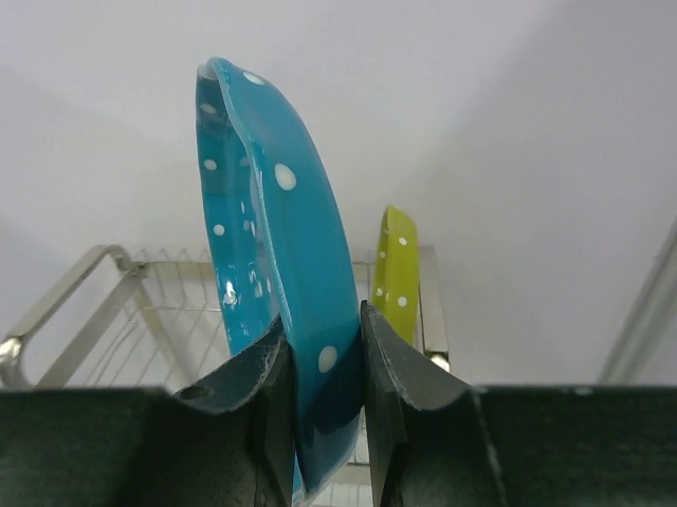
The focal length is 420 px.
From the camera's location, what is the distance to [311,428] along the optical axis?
11.1 cm

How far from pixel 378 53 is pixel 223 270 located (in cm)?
25.2

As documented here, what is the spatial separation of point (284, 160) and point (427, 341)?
0.851 feet

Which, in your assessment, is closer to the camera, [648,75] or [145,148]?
[648,75]

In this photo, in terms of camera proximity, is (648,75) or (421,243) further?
(421,243)

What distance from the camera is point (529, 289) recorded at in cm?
50.9

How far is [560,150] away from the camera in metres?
0.402

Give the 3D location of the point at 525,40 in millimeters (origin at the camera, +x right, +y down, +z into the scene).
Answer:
(162, -183, 350)

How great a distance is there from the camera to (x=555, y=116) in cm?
38.4

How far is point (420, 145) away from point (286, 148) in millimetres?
323

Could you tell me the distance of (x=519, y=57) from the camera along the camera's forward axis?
1.176 ft

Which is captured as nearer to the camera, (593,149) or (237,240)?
(237,240)

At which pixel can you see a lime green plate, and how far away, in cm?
(397, 265), 30.1 cm

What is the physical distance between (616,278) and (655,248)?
2.01 inches

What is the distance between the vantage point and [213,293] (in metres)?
0.569

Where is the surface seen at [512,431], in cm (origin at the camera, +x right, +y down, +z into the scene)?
(1.4, 1.4, 3.2)

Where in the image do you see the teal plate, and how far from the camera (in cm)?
(270, 243), 10.8 cm

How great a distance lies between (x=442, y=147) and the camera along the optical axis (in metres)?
0.415

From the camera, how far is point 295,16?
14.23 inches
